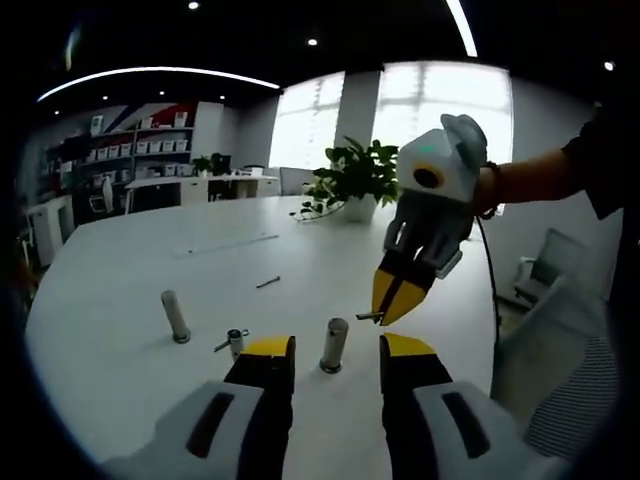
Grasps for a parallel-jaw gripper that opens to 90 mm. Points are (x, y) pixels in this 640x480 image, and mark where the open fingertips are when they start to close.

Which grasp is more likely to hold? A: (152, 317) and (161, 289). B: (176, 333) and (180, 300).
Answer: B

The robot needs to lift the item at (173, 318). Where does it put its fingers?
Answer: [[159, 320], [189, 311]]

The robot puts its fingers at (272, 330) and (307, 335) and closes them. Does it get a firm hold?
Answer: No

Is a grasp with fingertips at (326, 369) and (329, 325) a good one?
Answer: Yes

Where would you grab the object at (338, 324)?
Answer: [[303, 342], [365, 348]]

